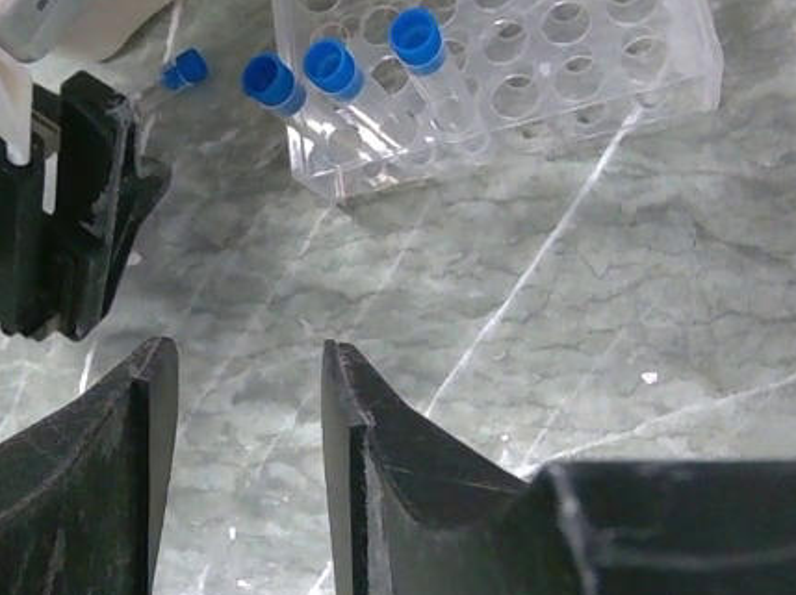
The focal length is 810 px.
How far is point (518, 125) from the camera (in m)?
0.28
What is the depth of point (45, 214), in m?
0.25
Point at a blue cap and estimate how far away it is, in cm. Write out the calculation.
Position in the image: (414, 28)
Opposite edges: (406, 10), (427, 73)
Span in the image = √((427 - 406)² + (73 - 10)²) = 66 px
Actual span ≈ 1.7 cm
Distance from the camera = focal length × actual span / span in the image = 810 × 1.7 / 66 = 20.9 cm
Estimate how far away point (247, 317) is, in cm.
31.0
